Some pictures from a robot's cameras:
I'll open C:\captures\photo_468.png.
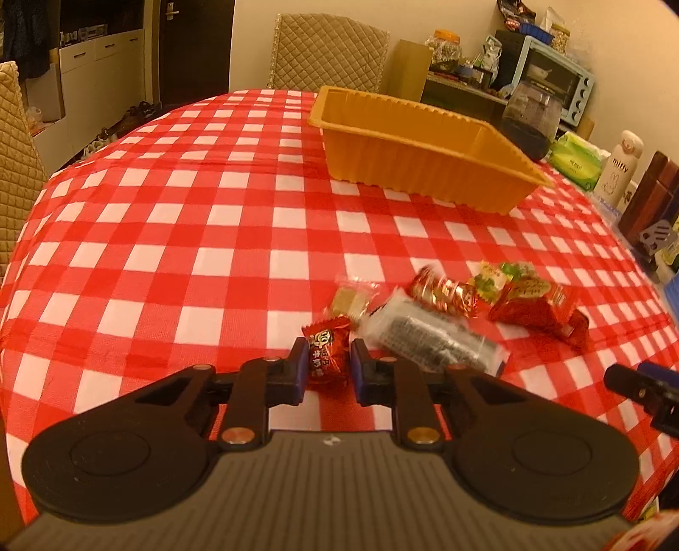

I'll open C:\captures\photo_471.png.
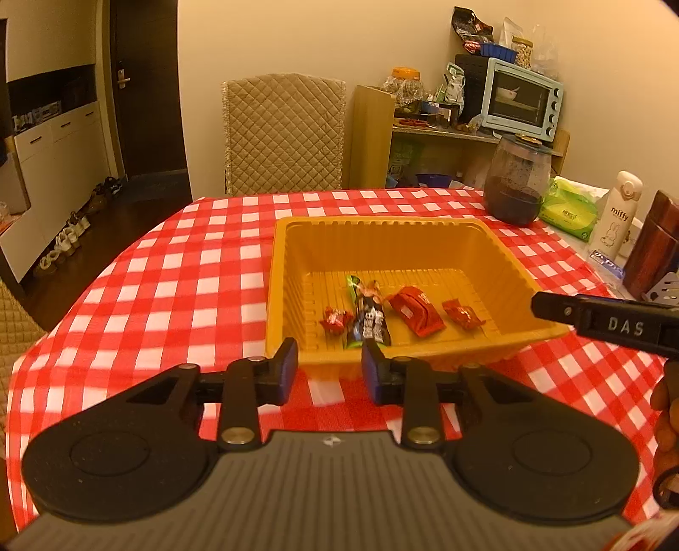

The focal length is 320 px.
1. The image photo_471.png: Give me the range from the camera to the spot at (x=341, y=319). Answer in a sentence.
The distance from the camera to the spot at (x=341, y=319) is 0.31 meters.
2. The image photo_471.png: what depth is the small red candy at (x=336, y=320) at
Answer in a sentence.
Along the camera's viewing axis, the small red candy at (x=336, y=320) is 0.30 meters out.
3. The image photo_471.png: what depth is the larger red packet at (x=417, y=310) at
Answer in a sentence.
Along the camera's viewing axis, the larger red packet at (x=417, y=310) is 0.32 meters out.
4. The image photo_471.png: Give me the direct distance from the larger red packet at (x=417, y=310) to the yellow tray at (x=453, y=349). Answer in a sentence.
A straight line from the larger red packet at (x=417, y=310) to the yellow tray at (x=453, y=349) would be 0.10 meters long.
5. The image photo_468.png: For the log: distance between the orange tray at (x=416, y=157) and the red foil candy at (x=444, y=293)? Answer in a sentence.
The vector from the orange tray at (x=416, y=157) to the red foil candy at (x=444, y=293) has a length of 0.14 meters.
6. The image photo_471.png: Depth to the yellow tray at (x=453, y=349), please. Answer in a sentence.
The yellow tray at (x=453, y=349) sits 0.22 meters from the camera.
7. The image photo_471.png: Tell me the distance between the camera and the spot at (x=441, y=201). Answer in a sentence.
The distance between the lens and the spot at (x=441, y=201) is 0.59 meters.
